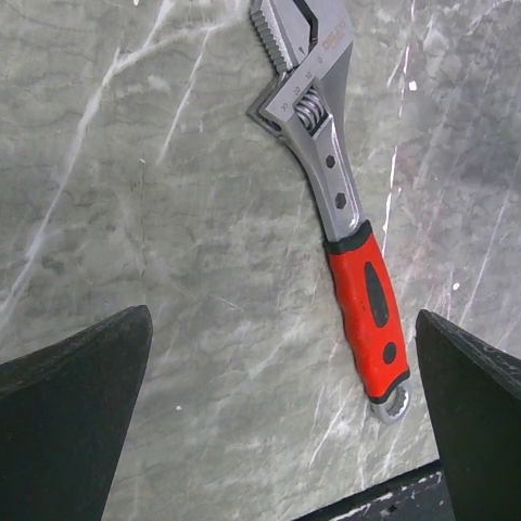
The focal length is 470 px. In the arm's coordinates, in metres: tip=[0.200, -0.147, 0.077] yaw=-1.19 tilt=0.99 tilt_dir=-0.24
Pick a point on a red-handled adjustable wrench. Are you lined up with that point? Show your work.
Red-handled adjustable wrench: pixel (303, 26)
Going straight down, the gripper lands at: (181, 286)
Offset right in the picture ≈ 0.050 m
Offset up in the picture ≈ 0.112 m
Picture right, in the arm's axes = (cos(yaw), sin(yaw)) = (cos(-1.19), sin(-1.19)) = (0.372, -0.928)
Picture up, in the arm's axes = (-sin(yaw), cos(yaw)) = (0.928, 0.372)
Move = offset right × picture right + offset up × picture up = 0.050 × (0.372, -0.928) + 0.112 × (0.928, 0.372) = (0.123, -0.005) m
New position = tip + move = (0.200, -0.147) + (0.123, -0.005) = (0.323, -0.152) m
Length of the move = √(0.123² + (-0.005)²) = 0.123 m
Lined up (within 0.02 m)? 0.123 ≥ 0.02, so no
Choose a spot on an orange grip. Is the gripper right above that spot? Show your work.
Orange grip: pixel (364, 288)
Going straight down, the gripper lands at: (181, 286)
Offset right in the picture ≈ 0.097 m
Offset up in the picture ≈ -0.010 m
Picture right, in the arm's axes = (cos(yaw), sin(yaw)) = (cos(-1.19), sin(-1.19)) = (0.372, -0.928)
Picture up, in the arm's axes = (-sin(yaw), cos(yaw)) = (0.928, 0.372)
Move = offset right × picture right + offset up × picture up = 0.097 × (0.372, -0.928) + (-0.010) × (0.928, 0.372) = (0.027, -0.094) m
New position = tip + move = (0.200, -0.147) + (0.027, -0.094) = (0.227, -0.241) m
Length of the move = √(0.027² + (-0.094)²) = 0.098 m
Lined up (within 0.02 m)? 0.098 ≥ 0.02, so no
